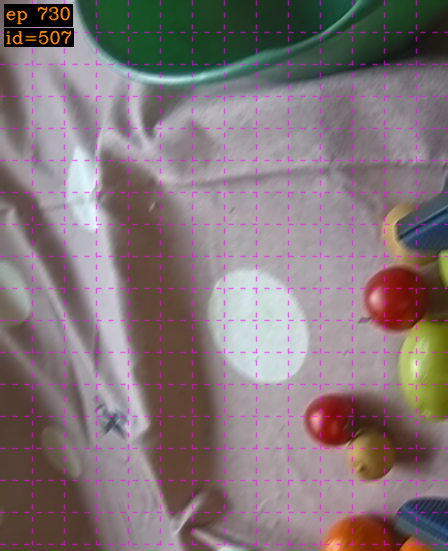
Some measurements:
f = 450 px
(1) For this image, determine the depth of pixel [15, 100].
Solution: 387 mm.
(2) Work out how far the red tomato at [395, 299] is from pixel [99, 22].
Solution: 194 mm.
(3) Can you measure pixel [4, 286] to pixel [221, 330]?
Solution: 273 mm.
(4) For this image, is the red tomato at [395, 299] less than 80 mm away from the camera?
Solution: No.
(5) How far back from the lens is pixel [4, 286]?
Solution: 431 mm.
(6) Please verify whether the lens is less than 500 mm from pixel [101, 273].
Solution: Yes.
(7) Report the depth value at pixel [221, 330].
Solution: 281 mm.
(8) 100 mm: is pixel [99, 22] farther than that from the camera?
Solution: Yes.
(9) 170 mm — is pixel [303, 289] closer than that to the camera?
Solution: No.
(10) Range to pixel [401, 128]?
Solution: 163 mm.
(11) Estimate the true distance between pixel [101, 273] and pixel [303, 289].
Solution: 175 mm.
